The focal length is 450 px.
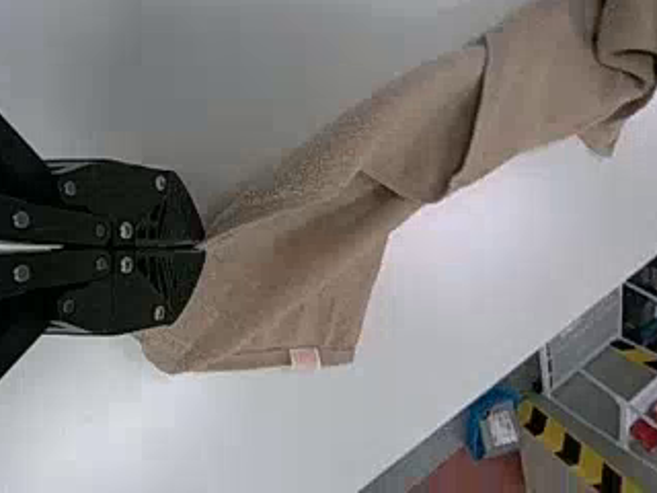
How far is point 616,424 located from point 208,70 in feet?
7.621

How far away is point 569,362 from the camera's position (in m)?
2.099

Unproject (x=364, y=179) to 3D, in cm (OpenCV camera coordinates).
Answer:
(2.9, -5.2, 34.8)

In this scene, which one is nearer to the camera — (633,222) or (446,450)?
(633,222)

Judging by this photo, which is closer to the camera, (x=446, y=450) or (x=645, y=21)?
(x=645, y=21)

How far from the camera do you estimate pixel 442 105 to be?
0.346 metres

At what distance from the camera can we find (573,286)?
55.5 centimetres

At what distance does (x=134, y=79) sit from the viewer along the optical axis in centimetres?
26.8

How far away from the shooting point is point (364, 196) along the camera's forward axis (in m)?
0.355

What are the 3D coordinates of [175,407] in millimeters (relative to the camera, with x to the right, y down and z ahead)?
(-121, 128, 361)

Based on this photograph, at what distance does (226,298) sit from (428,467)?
6.714 feet

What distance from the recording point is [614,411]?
6.470 feet

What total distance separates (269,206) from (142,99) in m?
0.100

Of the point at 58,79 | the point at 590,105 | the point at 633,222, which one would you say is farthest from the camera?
the point at 633,222

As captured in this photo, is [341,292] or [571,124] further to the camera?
[571,124]

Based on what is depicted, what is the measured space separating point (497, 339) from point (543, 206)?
0.167 meters

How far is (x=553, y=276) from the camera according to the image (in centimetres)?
52.8

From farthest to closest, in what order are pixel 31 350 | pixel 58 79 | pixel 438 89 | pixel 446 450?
pixel 446 450, pixel 438 89, pixel 31 350, pixel 58 79

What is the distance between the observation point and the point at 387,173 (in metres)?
0.345

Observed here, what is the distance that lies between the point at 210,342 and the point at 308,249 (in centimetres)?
9.8

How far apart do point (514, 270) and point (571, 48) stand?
0.755ft

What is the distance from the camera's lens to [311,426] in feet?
1.426

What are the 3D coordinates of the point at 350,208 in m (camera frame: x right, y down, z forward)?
(0.018, -0.030, 0.351)
